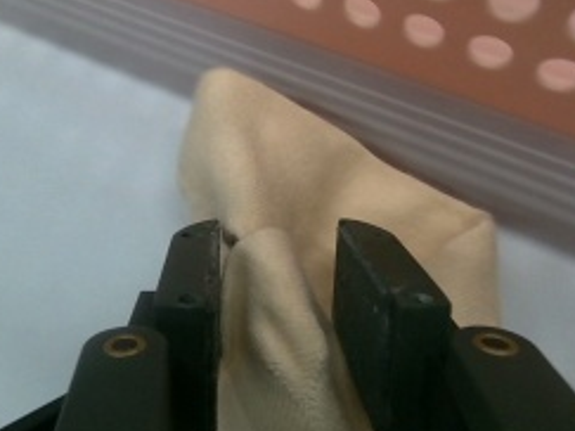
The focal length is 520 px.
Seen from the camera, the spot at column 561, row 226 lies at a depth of 0.129 m.
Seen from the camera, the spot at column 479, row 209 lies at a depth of 0.127 m.
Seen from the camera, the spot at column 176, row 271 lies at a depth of 0.082 m.
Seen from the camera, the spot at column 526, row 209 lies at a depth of 0.131 m.
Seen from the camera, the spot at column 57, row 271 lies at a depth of 0.134 m.
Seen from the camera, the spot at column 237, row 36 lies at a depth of 0.155 m.
